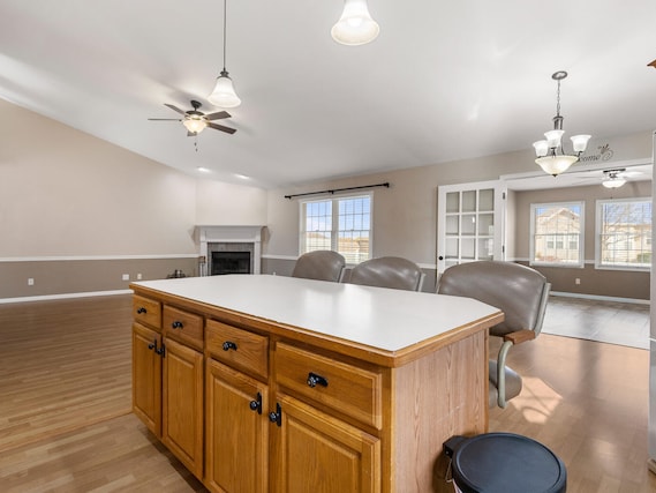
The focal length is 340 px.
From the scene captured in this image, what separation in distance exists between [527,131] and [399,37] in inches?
88.5

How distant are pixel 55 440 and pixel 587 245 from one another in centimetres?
935

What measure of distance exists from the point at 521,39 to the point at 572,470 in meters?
2.90

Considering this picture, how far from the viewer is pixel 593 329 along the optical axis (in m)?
4.92

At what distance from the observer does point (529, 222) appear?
27.8 ft

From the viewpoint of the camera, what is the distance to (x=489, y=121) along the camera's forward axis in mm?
4031

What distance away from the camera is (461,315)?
1.21m

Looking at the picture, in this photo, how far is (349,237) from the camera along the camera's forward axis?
6.84 m

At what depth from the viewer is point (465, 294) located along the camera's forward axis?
6.09ft

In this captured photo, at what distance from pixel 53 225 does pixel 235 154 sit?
3.67 meters

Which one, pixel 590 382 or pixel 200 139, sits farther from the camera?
pixel 200 139

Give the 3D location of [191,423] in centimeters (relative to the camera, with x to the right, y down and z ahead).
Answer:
(-60, 78, 149)

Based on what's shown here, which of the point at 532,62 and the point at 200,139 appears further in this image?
the point at 200,139

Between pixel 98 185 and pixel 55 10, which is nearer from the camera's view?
pixel 55 10

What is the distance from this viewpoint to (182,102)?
464cm

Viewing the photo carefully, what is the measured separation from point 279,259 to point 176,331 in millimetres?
6618

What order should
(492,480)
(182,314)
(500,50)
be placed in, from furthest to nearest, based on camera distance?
(500,50) → (182,314) → (492,480)

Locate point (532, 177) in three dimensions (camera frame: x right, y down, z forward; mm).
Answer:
(2683, -914, 4638)

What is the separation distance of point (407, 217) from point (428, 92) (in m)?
2.51

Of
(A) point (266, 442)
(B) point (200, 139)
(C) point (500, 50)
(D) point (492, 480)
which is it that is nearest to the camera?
(D) point (492, 480)

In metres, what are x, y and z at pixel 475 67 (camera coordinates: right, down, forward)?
(1.30, -1.58, 3.08)

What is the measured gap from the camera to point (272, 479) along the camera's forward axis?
1119mm

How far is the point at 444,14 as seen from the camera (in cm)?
256
